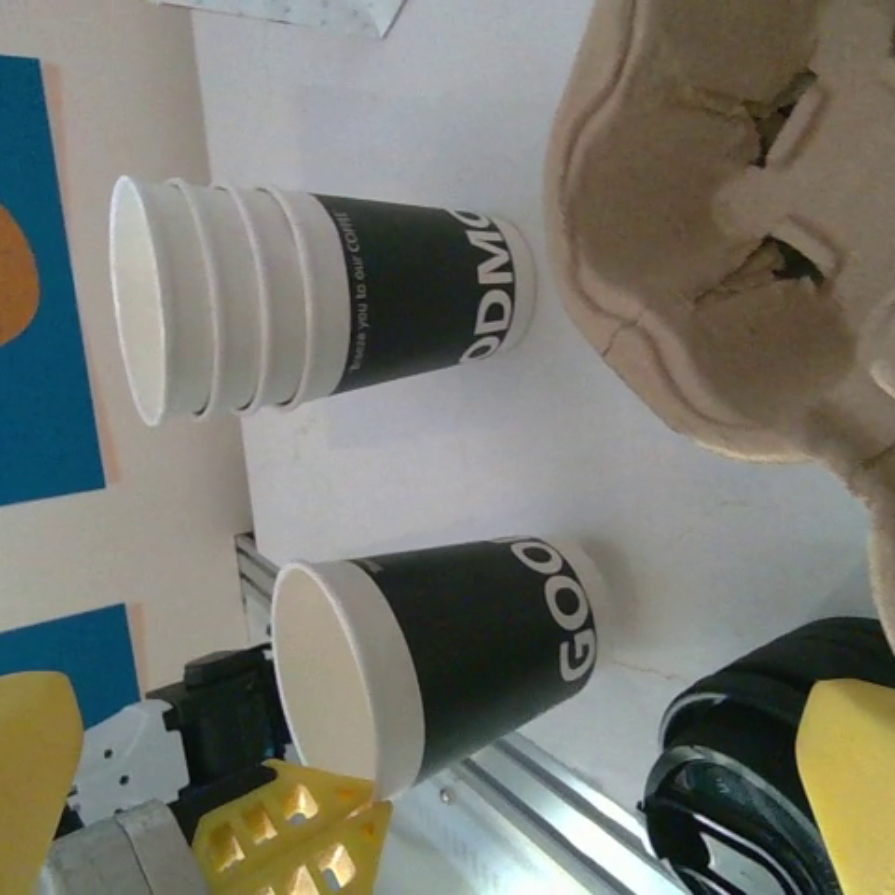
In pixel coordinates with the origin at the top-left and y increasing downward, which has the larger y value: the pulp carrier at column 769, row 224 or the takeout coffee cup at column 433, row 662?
the takeout coffee cup
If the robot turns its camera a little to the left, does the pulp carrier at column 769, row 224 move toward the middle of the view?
no
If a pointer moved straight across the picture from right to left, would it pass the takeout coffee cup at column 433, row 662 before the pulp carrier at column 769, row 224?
no
